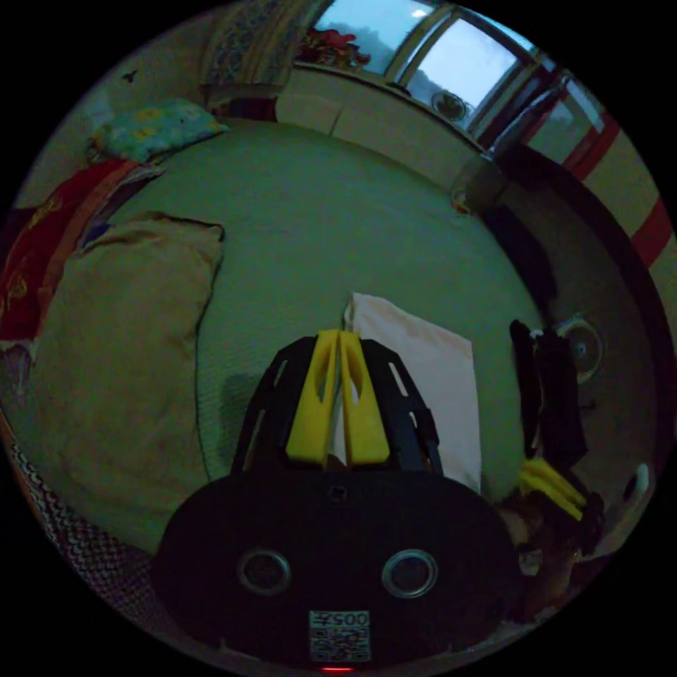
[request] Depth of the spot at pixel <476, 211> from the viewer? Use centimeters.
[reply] 136.7 cm
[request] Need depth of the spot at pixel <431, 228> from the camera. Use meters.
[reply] 0.666 m
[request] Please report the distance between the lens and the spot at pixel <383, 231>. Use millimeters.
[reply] 511 mm
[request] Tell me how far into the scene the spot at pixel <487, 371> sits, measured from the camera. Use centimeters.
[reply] 43.8 cm
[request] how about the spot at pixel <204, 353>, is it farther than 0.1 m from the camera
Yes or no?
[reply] yes
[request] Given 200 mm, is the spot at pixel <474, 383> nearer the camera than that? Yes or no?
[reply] no
